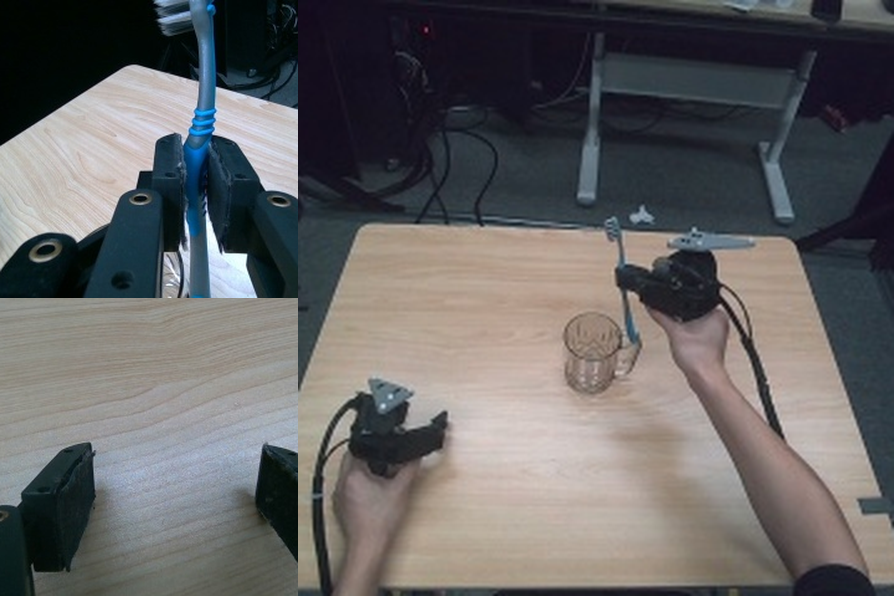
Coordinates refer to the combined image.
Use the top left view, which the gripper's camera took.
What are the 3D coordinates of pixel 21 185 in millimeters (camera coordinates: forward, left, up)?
(397, 179, -52)

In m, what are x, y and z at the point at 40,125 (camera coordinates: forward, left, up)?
(0.504, 0.194, 0.042)

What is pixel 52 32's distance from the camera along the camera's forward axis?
2.501 ft

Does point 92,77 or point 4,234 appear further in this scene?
point 92,77

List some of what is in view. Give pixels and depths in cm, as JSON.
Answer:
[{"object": "toothbrush handle", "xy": [195, 168], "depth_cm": 9.7}]

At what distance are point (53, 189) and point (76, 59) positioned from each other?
1.894 feet

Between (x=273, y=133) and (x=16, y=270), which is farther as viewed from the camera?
(x=273, y=133)

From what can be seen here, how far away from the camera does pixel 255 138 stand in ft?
1.11

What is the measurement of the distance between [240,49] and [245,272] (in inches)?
62.50

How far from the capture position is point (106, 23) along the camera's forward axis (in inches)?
34.79

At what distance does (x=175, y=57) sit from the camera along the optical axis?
1.45m

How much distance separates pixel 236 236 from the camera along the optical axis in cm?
7.8

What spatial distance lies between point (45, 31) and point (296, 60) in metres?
1.56

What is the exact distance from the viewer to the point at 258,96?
4.901 ft

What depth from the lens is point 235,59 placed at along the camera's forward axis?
164.1 cm

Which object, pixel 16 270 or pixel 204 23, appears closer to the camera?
pixel 16 270

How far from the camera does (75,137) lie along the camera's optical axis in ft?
1.47

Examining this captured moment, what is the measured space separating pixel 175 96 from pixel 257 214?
1.329 feet
